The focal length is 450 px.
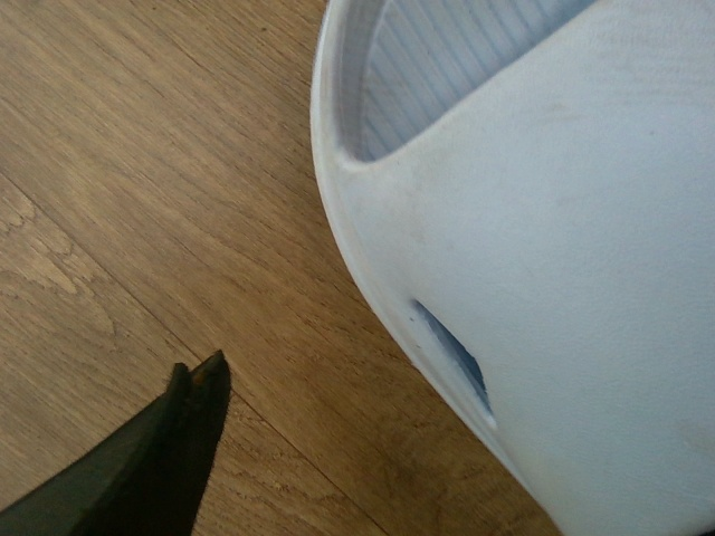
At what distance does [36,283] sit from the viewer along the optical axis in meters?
0.14

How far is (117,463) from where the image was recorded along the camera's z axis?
0.07 meters

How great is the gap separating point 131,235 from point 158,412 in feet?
0.24

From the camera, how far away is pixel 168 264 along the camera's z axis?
5.21 inches

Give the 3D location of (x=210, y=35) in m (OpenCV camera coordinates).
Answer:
(-0.041, -0.068, 0.125)

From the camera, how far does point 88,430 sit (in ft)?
0.46

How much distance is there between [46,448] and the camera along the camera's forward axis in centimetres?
14.1

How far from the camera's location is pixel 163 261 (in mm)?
133

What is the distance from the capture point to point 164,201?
131 millimetres

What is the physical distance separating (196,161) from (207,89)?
0.02 m

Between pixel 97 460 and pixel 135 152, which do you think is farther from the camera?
pixel 135 152

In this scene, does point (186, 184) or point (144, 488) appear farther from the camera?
point (186, 184)

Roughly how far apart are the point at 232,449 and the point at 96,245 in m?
0.07

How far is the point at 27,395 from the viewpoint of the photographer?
5.54 inches

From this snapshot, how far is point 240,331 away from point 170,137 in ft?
0.20

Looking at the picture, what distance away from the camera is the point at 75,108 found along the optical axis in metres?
0.13

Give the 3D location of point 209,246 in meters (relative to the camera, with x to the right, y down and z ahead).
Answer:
(-0.043, -0.008, 0.130)

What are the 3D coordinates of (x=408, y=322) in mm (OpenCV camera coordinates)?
(10, 10, 91)

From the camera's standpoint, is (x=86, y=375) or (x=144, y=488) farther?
(x=86, y=375)

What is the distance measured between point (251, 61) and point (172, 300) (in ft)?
0.24

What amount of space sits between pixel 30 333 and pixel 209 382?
3.49 inches
